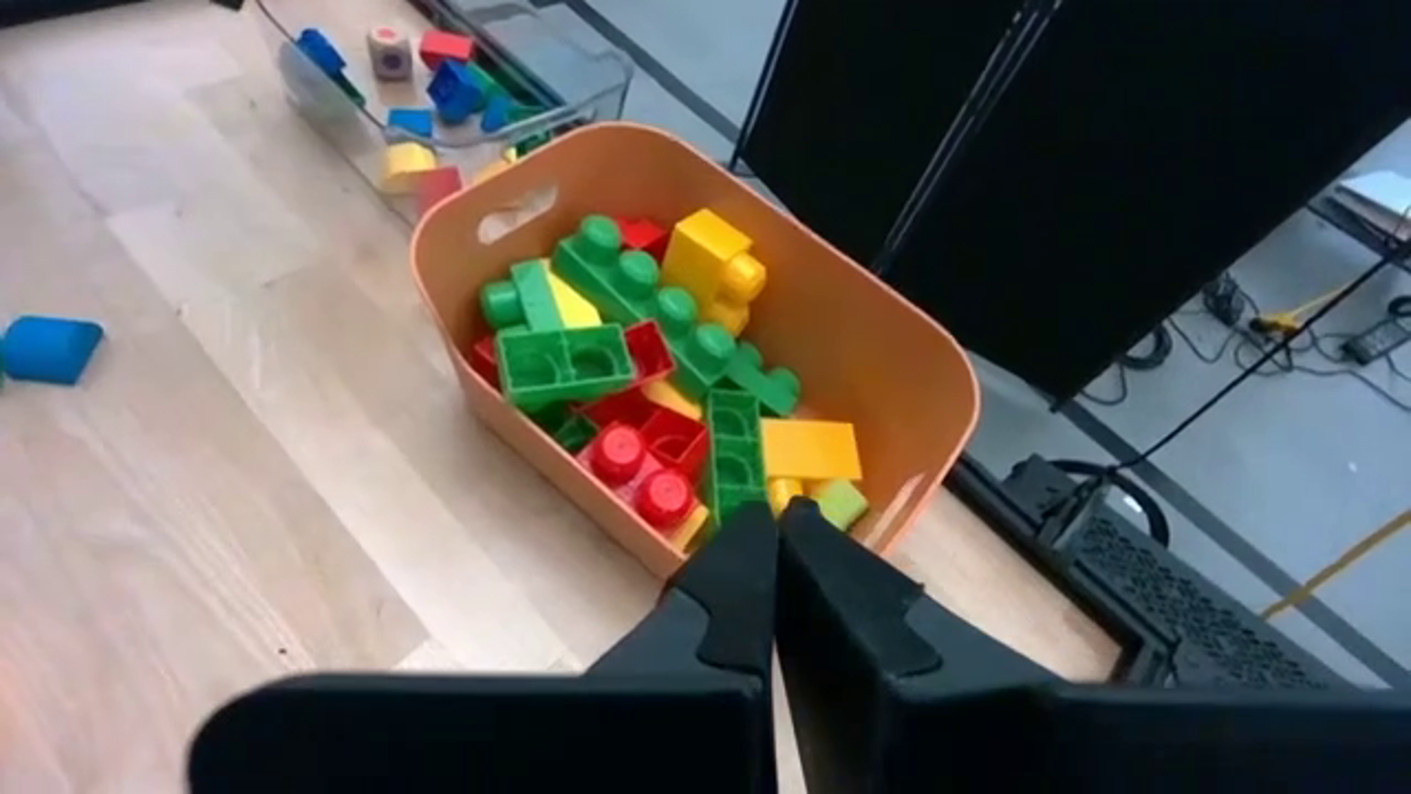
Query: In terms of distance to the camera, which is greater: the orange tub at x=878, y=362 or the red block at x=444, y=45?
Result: the red block
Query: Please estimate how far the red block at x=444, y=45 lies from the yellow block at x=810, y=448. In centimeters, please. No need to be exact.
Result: 42 cm
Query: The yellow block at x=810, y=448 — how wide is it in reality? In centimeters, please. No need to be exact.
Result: 4 cm
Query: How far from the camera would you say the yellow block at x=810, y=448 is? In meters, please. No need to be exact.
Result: 0.43 m
